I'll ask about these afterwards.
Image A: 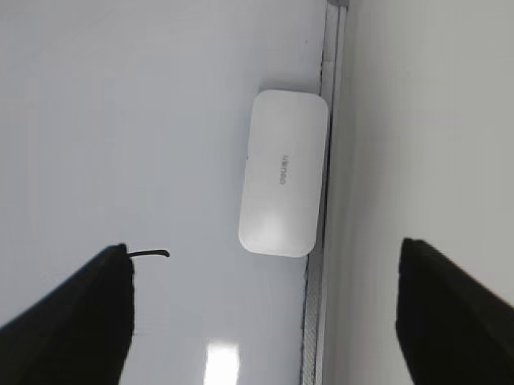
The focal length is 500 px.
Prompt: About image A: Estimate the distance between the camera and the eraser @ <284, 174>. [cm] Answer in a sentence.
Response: The distance from the camera to the eraser @ <284, 174> is 41.0 centimetres.

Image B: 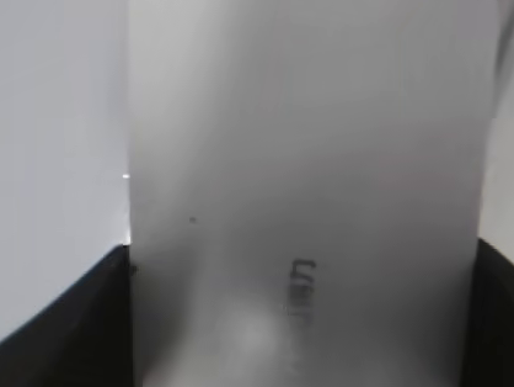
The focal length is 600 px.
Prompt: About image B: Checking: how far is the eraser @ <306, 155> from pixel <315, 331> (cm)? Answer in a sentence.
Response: Between the eraser @ <306, 155> and pixel <315, 331>, the distance is 3.1 centimetres.

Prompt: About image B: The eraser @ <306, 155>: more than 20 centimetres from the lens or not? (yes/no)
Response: no

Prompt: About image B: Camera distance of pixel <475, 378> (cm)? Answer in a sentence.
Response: The distance between the lens and pixel <475, 378> is 10.4 centimetres.

